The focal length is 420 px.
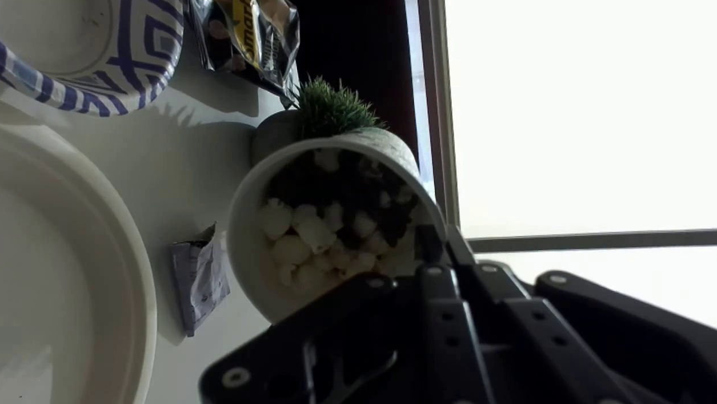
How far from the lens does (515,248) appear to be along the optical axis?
4.547 ft

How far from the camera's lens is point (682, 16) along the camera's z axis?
1.059 metres

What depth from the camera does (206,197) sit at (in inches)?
13.43

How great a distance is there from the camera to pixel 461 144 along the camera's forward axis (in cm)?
129.8

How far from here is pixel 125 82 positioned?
0.769 ft

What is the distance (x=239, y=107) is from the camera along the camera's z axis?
1.295 feet

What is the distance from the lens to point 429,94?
1212 mm

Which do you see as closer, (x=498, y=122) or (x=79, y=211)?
(x=79, y=211)

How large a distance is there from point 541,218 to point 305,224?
130.1 centimetres

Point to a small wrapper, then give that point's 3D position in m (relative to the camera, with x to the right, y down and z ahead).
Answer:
(200,280), at (-0.116, 0.057, 0.307)

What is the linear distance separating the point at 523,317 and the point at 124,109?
21.8cm

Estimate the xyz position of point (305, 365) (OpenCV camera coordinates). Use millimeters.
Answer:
(-11, 36, 91)

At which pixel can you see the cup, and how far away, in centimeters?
(245, 248), 18.0 centimeters

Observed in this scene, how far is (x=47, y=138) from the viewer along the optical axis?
19.5 centimetres

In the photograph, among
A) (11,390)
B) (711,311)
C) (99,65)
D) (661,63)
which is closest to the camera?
(11,390)

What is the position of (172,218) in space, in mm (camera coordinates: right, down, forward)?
(-133, 12, 302)

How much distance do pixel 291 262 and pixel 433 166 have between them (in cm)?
114.4

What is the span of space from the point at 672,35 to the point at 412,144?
72.4 centimetres

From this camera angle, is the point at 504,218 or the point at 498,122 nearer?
the point at 498,122
